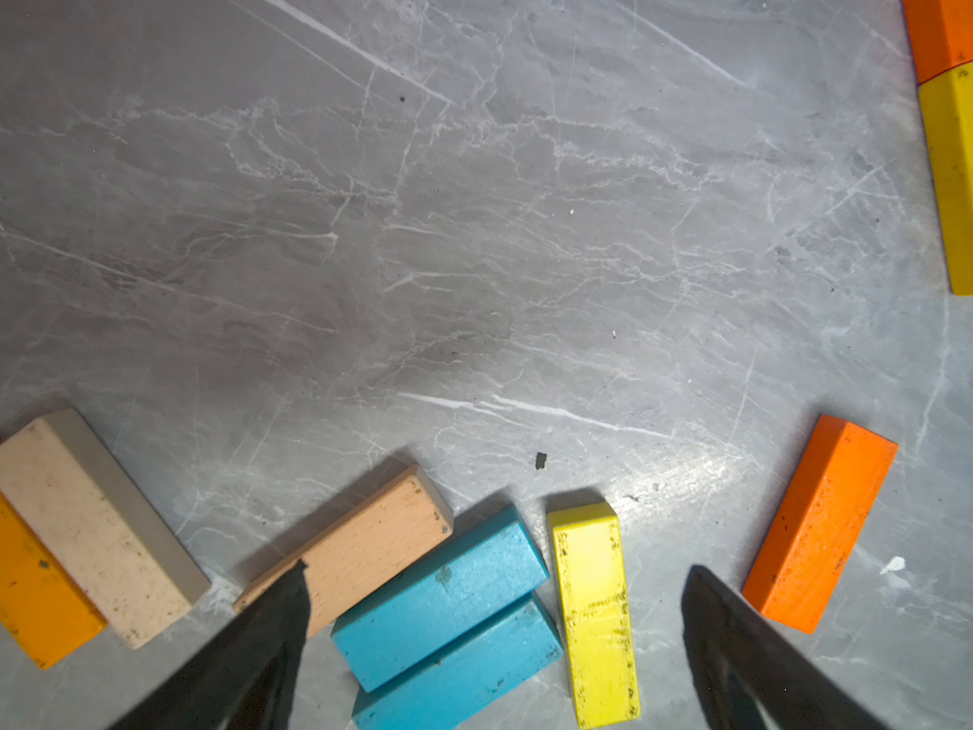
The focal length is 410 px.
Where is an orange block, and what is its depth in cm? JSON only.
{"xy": [846, 460], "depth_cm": 17.9}
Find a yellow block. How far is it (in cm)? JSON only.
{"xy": [587, 533], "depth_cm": 17.2}
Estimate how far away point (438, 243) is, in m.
0.17
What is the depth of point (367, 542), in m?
0.17
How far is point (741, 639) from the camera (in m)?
0.07
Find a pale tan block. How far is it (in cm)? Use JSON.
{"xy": [56, 472], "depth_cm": 15.3}
